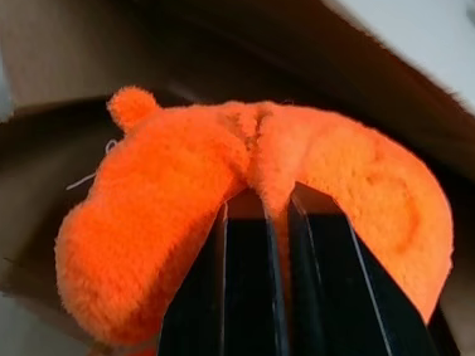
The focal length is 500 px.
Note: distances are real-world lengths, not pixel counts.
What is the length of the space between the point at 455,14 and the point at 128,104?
0.610 m

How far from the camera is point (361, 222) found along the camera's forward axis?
0.106 m

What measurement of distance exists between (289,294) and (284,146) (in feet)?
0.129

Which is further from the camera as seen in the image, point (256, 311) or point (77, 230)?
point (77, 230)

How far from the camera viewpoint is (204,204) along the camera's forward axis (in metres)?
0.098

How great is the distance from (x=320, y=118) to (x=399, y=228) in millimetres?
31

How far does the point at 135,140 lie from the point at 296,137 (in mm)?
35

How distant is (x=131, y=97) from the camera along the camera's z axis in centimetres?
13.3

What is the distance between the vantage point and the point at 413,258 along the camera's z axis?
0.109 m

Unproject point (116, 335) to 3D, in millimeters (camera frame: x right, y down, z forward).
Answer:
(-21, 28, 89)

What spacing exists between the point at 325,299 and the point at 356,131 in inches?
2.46

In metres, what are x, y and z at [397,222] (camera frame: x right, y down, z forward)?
(0.035, 0.010, 0.111)

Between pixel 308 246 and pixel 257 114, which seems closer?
pixel 308 246

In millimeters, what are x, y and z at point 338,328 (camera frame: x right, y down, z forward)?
(13, 19, 63)

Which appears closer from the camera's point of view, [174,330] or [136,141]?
[174,330]

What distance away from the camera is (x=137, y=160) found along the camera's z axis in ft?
0.344

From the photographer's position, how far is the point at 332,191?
10.6cm

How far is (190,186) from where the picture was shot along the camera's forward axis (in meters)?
0.100

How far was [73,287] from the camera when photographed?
0.297 ft

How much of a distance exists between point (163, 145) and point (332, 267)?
0.051 metres

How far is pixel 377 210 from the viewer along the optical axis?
0.359 ft
